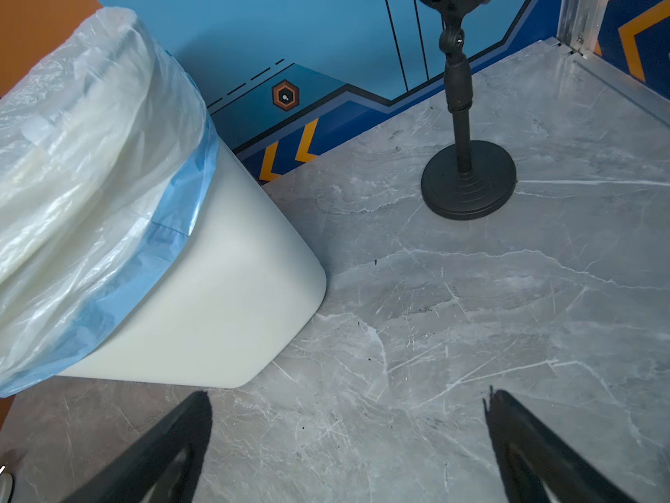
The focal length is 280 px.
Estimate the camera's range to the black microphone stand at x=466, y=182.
About 341 mm
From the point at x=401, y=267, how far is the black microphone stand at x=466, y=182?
About 127 mm
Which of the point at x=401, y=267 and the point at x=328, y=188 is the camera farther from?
The point at x=328, y=188
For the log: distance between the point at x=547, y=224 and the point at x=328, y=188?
About 310 mm
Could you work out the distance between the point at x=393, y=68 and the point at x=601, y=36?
About 314 mm
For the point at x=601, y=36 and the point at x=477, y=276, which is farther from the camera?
The point at x=601, y=36
